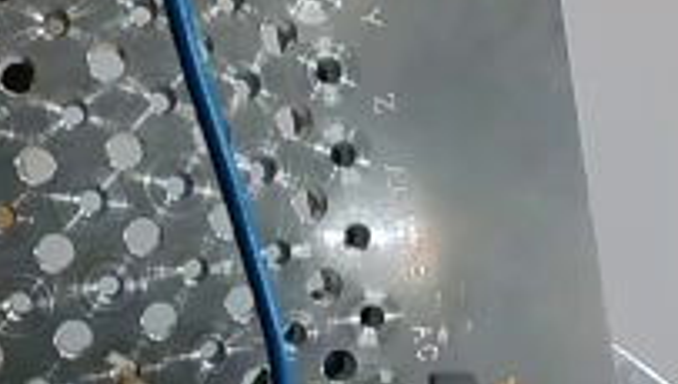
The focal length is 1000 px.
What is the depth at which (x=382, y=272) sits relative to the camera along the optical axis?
24.5 cm

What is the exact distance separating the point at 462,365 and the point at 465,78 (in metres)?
0.071

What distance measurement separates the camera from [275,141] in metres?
0.238

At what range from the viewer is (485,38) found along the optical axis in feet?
0.830

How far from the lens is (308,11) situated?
0.241 meters

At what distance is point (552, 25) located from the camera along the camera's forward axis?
25.8 centimetres

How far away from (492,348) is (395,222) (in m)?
0.041

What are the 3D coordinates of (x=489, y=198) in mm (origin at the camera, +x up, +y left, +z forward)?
(-2, -37, 252)

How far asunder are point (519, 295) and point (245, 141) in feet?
0.260

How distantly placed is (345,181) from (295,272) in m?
0.025

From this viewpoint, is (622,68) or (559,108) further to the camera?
(622,68)

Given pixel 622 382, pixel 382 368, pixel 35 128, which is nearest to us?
pixel 35 128

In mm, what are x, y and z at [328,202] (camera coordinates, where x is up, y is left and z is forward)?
(-2, 2, 242)

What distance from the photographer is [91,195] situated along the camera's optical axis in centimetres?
22.7

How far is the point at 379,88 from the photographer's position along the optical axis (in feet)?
0.805

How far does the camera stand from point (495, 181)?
253mm

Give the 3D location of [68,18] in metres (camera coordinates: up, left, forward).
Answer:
(0.039, 0.060, 0.227)

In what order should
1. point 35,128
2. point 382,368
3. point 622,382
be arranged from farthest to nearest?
1. point 622,382
2. point 382,368
3. point 35,128

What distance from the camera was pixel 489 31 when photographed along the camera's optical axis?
25.3 cm

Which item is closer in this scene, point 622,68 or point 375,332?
point 375,332

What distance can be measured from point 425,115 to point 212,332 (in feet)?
0.243

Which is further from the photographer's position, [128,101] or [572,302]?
[572,302]

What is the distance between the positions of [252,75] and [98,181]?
4.4 centimetres
